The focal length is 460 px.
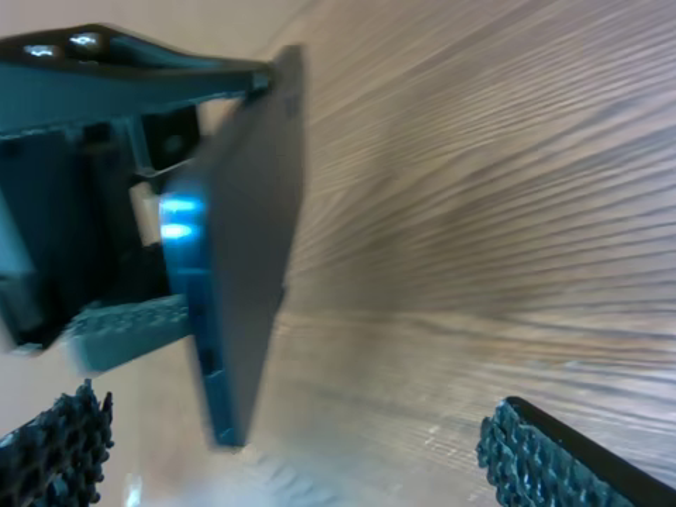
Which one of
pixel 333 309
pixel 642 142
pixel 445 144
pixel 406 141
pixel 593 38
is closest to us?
pixel 642 142

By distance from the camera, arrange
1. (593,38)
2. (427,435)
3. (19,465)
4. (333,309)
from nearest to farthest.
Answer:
(19,465) → (593,38) → (427,435) → (333,309)

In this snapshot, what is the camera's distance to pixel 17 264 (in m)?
0.141

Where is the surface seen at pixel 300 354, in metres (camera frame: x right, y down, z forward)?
(-0.039, 0.104, 0.474)

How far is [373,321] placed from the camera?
0.398m

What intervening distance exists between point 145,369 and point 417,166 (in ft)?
2.356

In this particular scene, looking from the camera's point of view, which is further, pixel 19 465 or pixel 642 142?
pixel 642 142

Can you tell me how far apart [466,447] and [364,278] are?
16.2cm

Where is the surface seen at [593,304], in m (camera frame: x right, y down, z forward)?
(0.143, 0.029, 0.264)

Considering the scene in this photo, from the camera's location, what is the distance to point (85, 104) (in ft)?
0.384

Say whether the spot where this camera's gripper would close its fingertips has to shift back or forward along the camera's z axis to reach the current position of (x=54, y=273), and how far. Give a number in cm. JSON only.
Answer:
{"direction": "forward", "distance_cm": 6.2}

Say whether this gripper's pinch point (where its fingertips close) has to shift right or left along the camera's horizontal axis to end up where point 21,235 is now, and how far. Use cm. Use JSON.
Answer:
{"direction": "left", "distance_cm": 9.4}

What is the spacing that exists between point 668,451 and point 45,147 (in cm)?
30.0

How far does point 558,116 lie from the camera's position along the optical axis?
0.294m

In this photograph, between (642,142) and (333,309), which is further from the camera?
(333,309)

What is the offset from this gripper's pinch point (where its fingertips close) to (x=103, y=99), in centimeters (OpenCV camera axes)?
(-5.6, -7.6, 2.3)

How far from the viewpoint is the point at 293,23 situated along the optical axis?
580 millimetres

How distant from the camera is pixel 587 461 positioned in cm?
7.1

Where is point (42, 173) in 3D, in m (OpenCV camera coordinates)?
(-0.098, -0.027, 0.145)

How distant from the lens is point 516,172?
311mm

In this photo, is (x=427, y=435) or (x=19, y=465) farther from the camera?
(x=427, y=435)

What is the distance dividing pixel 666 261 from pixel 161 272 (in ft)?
0.811

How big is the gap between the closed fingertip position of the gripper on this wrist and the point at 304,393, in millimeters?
382

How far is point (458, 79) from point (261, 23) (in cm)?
34.7

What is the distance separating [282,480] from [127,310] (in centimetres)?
37.0

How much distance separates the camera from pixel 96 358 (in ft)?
0.538

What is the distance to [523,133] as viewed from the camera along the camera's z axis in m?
0.312
